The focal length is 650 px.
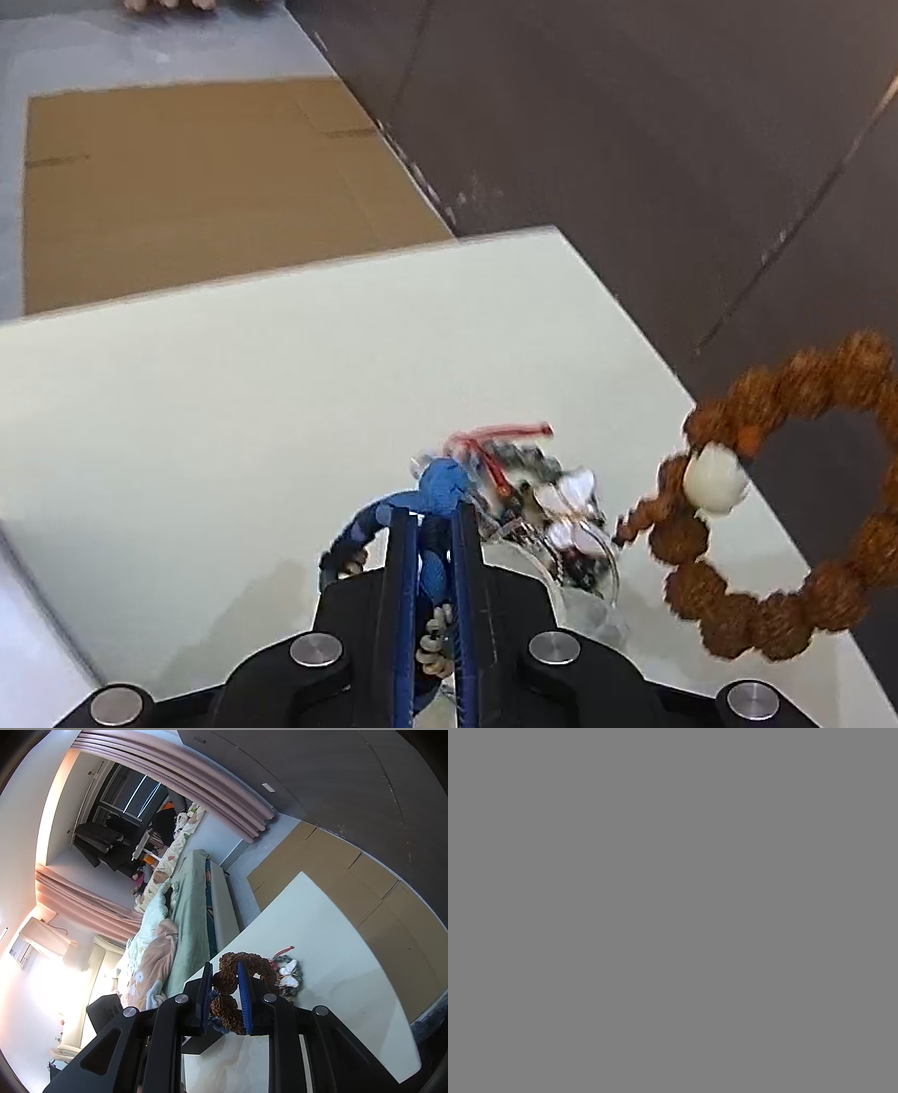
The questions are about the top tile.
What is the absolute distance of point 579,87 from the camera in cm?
79.1

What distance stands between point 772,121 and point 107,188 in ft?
3.117

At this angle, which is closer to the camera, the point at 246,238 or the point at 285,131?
the point at 246,238

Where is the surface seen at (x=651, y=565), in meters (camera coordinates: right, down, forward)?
(0.085, 0.084, 0.251)

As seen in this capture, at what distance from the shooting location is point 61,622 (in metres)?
0.166

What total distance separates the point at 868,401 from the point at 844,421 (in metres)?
0.525

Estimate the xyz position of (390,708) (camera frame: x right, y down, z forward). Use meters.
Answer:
(-0.007, 0.042, 0.070)

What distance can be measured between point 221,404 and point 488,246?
174mm

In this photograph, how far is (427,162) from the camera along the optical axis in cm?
111.7

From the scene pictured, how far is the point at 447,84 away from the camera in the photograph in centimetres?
102.0

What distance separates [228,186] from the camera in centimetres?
99.7

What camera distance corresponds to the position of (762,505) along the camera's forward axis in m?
0.288

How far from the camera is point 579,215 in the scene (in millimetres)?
840

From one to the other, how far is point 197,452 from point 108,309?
0.262 feet

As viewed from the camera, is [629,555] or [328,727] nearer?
[328,727]

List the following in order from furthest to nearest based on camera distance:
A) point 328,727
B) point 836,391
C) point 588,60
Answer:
point 588,60
point 836,391
point 328,727

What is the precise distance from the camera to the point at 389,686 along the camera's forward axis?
7.4 centimetres

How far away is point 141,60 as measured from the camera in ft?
3.876

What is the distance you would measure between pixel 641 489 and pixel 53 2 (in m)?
1.707

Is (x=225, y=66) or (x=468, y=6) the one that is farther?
(x=225, y=66)

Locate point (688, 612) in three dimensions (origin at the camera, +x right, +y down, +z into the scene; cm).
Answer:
(7.0, 7.1, 16.8)

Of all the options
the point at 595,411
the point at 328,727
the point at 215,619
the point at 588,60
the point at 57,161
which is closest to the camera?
the point at 328,727

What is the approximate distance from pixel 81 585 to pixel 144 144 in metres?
1.039
